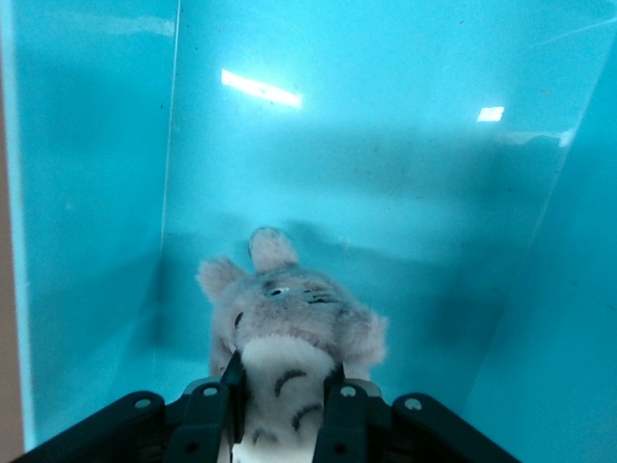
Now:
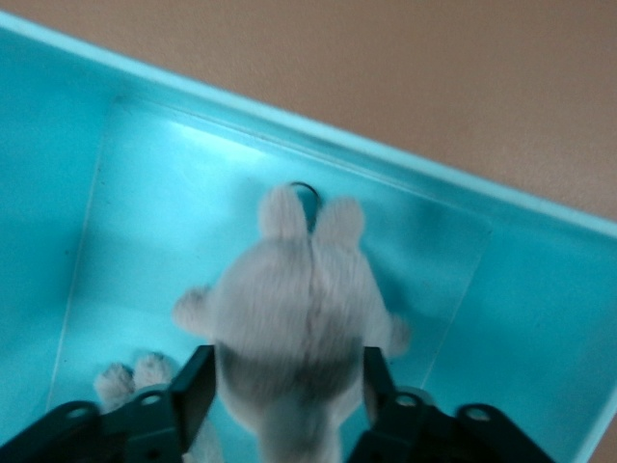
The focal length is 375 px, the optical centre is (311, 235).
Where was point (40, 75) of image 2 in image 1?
out of view
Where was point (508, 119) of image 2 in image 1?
out of view
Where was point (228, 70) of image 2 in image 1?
out of view
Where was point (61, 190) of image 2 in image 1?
[153, 21]
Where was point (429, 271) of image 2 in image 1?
[549, 79]
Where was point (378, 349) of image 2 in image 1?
on the gripper
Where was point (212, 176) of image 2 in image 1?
out of view
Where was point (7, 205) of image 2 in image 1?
[114, 16]
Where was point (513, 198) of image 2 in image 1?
out of view
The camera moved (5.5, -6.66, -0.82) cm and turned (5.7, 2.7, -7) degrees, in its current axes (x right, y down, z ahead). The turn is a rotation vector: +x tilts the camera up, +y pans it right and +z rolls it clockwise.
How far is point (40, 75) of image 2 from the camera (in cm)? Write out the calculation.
In image 1: out of view, so can't triangulate
Depth by eye ≈ 14.7 cm
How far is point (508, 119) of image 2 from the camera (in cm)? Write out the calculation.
In image 1: out of view, so can't triangulate
Depth by eye ≈ 19.5 cm
